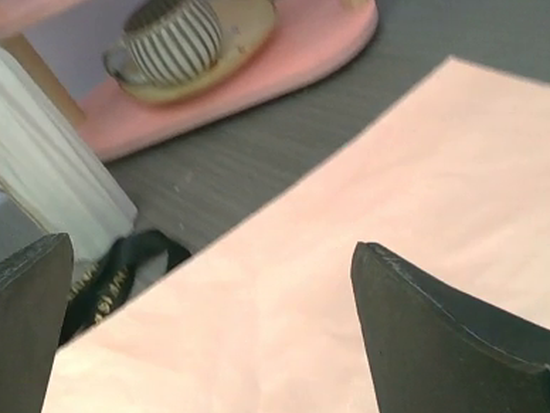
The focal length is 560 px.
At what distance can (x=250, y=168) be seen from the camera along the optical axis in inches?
20.12

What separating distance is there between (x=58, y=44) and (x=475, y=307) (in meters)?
0.732

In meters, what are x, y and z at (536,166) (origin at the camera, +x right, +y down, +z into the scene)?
(0.175, -0.027, 0.389)

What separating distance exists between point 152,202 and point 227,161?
0.276 feet

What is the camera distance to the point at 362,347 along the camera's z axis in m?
0.349

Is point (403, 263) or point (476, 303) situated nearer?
point (476, 303)

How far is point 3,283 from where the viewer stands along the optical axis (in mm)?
103

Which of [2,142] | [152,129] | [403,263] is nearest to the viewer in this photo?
[403,263]

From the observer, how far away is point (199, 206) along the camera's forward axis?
19.84 inches

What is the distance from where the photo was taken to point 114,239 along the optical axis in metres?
0.503

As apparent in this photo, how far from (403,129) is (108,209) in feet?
0.869

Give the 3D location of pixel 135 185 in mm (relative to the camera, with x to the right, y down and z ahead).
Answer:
(-145, -22, 566)

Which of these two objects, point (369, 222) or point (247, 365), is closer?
point (247, 365)

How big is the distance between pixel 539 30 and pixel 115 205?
39.7 centimetres

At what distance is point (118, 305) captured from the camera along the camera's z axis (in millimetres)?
456

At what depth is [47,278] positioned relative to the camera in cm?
12.8

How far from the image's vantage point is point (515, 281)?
34.1 centimetres

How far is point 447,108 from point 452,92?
0.75 inches

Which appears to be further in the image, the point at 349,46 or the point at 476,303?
the point at 349,46

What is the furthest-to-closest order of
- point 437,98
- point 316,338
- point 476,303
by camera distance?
point 437,98 > point 316,338 > point 476,303

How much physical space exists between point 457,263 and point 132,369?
0.748 feet

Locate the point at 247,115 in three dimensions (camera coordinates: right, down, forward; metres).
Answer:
(-0.029, -0.093, 0.569)

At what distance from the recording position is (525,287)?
336 millimetres
